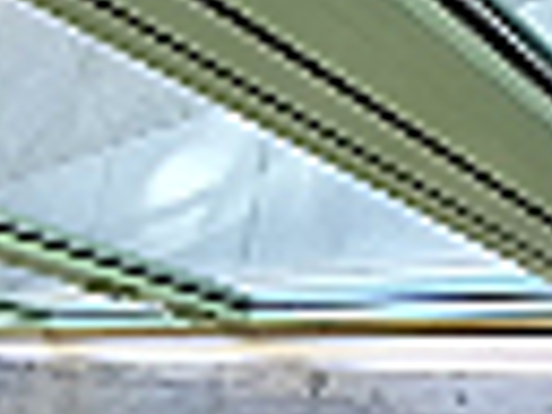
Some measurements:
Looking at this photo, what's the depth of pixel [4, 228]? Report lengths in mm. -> 1298
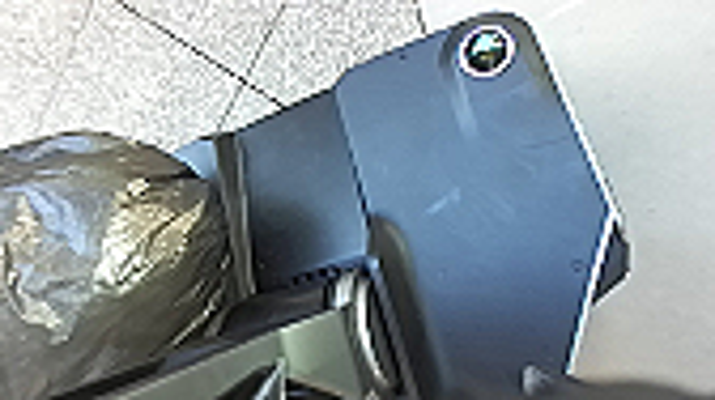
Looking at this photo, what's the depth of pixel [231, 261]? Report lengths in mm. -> 497
